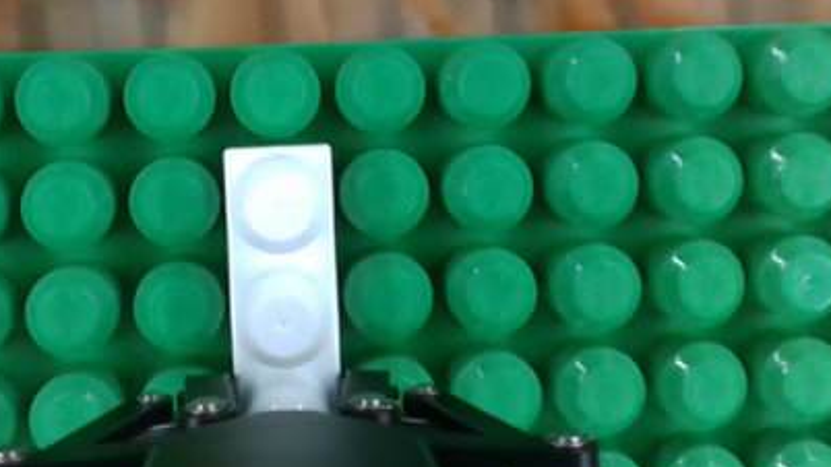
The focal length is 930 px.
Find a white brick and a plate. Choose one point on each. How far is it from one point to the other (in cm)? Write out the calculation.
White brick: at (284, 259), depth ≈ 17.8 cm
Plate: at (658, 282), depth ≈ 22.9 cm
Gap across the image ≈ 9.1 cm
Depth gap = 22.9 - 17.8 = 5.1 cm
Total distance = sqrt(gap across the image^2 + depth gap^2) = sqrt(9.1^2 + 5.1^2) = 10.4 cm
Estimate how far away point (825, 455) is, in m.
0.23
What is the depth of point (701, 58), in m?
0.23
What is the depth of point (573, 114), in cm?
22.5
